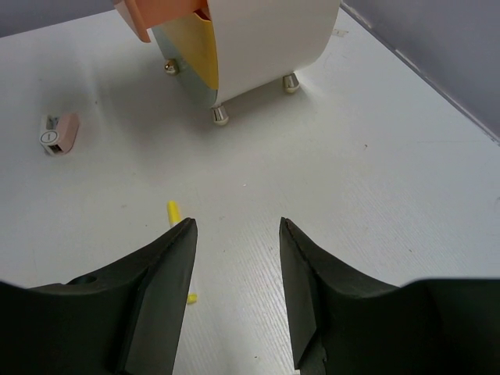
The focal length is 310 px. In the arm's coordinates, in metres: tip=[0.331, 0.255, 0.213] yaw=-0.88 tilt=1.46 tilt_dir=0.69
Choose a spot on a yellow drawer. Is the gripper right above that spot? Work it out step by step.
Yellow drawer: pixel (190, 33)
Going straight down, the gripper lands at: (242, 312)
Gap right in the image ≈ -0.058 m
Gap up in the image ≈ 0.247 m
Image right, in the arm's axes = (cos(yaw), sin(yaw)) = (cos(-0.88), sin(-0.88)) = (0.637, -0.771)
Image up, in the arm's axes = (-sin(yaw), cos(yaw)) = (0.771, 0.637)
Move = gap right × image right + gap up × image up = -0.058 × (0.637, -0.771) + 0.247 × (0.771, 0.637) = (0.153, 0.202) m
Target = tip + move = (0.331, 0.255) + (0.153, 0.202) = (0.484, 0.457) m
Length of the move = √(0.153² + 0.202²) = 0.253 m
Lined up (within 0.02 m)? 0.253 ≥ 0.02, so no
